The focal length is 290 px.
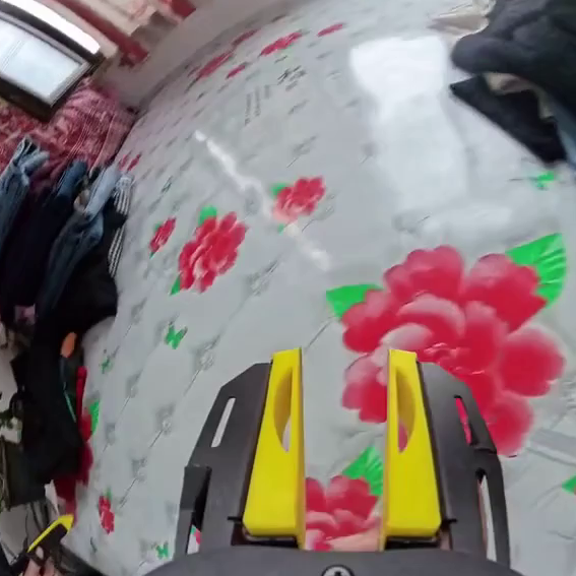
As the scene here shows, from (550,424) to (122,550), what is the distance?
813 mm

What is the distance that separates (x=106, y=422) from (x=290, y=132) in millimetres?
764

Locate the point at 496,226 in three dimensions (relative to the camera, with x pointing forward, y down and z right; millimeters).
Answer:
(285, -87, 241)

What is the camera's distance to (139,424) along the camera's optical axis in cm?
48.4

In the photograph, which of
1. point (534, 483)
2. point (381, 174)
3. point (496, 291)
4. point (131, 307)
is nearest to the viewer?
point (534, 483)

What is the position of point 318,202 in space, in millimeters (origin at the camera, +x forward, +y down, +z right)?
(444, -134, 45)

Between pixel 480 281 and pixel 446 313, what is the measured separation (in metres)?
0.054

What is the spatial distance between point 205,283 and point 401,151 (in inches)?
15.38

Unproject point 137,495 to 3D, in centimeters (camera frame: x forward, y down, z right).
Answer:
(42.6, 38.3, -31.8)

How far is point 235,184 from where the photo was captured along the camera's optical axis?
0.594 metres

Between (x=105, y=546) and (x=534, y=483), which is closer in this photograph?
(x=534, y=483)

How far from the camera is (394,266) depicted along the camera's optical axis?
1.092 feet

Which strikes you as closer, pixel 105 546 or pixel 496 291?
pixel 496 291

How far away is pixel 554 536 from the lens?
0.390 feet

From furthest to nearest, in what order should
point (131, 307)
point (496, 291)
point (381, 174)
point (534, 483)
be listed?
point (131, 307)
point (381, 174)
point (496, 291)
point (534, 483)

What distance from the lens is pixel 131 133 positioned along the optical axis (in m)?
1.502

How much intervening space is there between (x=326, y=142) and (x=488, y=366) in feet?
1.486

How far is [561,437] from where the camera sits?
163 mm

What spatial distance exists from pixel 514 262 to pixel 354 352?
213 mm

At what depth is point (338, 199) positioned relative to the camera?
425mm

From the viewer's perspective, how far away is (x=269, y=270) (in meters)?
0.438

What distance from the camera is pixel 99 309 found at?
67.9cm
